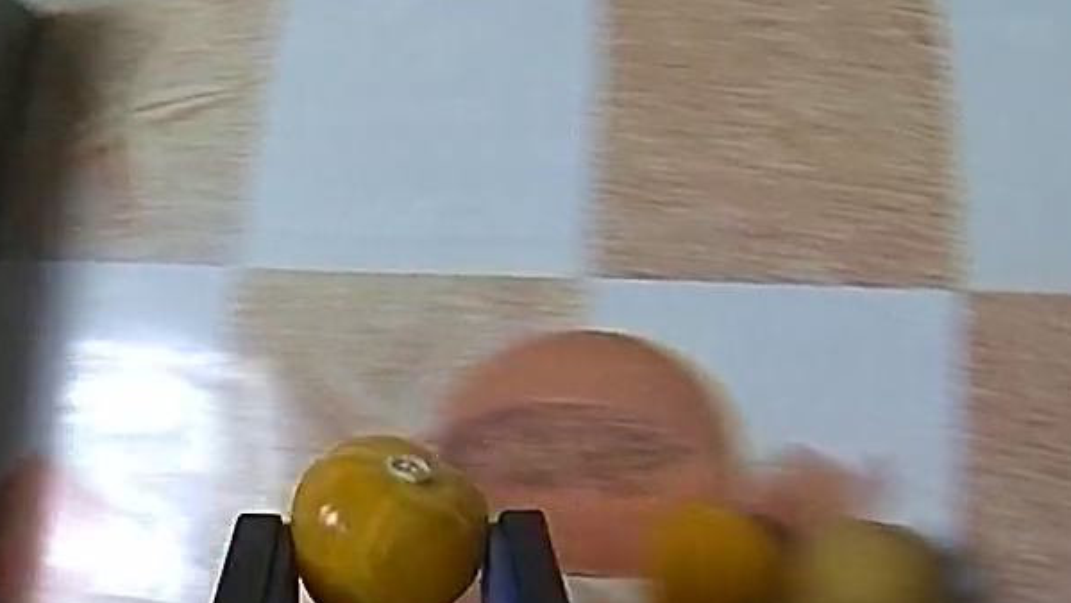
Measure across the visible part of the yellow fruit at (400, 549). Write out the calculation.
Actual size ≈ 2.2 cm
Edges: (314, 463), (453, 602)
Apparent size = √((453 − 314)² + (602 − 463)²) = 197 px
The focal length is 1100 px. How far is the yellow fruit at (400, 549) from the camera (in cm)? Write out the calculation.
Distance from the camera = focal length × actual size ÷ apparent size = 1100 × 2.2 ÷ 197 = 12.3 cm
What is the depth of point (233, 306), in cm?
20.6
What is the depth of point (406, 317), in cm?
19.6
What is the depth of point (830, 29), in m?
0.189
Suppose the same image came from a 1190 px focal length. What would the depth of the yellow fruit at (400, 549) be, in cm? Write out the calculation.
Distance from the camera = focal length × actual size ÷ apparent size = 1190 × 2.2 ÷ 197 = 13.3 cm
